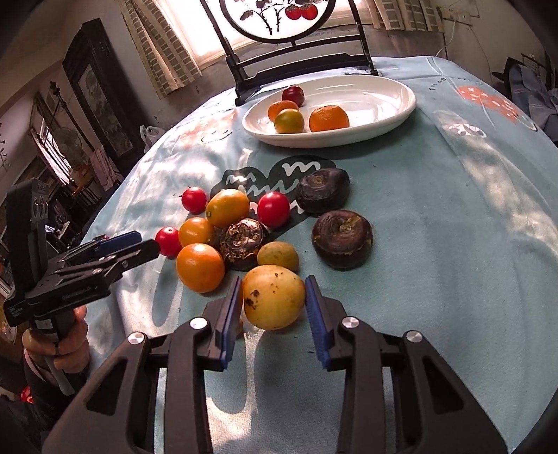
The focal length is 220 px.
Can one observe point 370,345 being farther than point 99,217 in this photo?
No

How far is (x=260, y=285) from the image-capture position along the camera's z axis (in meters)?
0.108

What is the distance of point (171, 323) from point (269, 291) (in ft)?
0.361

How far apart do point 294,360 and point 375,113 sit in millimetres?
299

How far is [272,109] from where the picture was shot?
10.84 inches

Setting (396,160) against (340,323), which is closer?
(340,323)

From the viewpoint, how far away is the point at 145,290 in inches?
7.47

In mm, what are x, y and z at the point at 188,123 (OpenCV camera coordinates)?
(-258, -297, 529)

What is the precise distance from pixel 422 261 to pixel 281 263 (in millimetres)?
94

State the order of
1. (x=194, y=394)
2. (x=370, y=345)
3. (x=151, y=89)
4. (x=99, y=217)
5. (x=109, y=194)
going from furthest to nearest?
1. (x=109, y=194)
2. (x=151, y=89)
3. (x=99, y=217)
4. (x=370, y=345)
5. (x=194, y=394)

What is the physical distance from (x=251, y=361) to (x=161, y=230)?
0.514ft

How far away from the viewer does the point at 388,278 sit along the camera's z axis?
121mm

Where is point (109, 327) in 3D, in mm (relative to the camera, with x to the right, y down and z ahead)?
(-192, 115, 169)

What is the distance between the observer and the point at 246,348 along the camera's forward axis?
0.123m

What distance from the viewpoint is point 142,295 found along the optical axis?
0.186 meters

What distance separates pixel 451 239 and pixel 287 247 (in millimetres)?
119

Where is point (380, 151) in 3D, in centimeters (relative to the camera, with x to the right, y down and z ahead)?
(10.7, -7.9, 20.1)

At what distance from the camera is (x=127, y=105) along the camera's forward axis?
1.117 metres

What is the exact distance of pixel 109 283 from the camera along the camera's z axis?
117mm

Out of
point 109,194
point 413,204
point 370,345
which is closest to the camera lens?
point 370,345

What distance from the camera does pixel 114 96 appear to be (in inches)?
38.95

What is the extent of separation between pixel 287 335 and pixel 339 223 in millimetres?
80

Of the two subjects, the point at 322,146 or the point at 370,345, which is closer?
the point at 370,345
